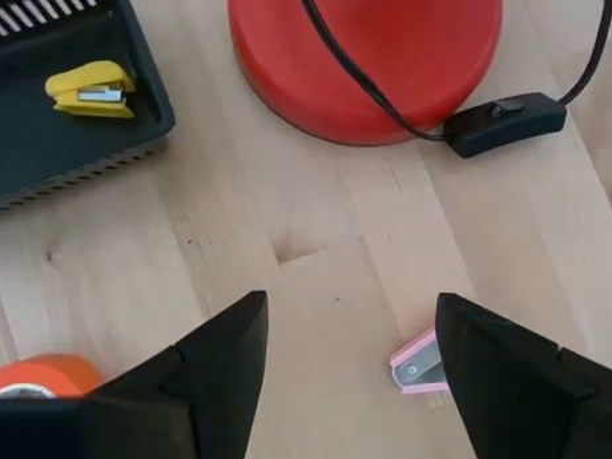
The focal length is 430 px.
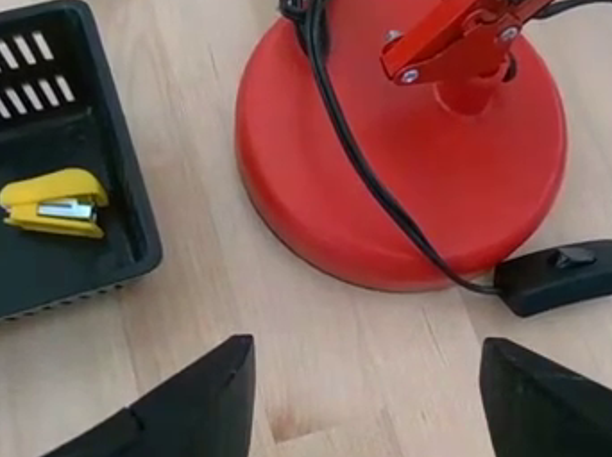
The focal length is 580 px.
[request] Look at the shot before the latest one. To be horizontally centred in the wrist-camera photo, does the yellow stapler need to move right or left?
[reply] Right.
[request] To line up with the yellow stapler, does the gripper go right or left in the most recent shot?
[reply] Left.
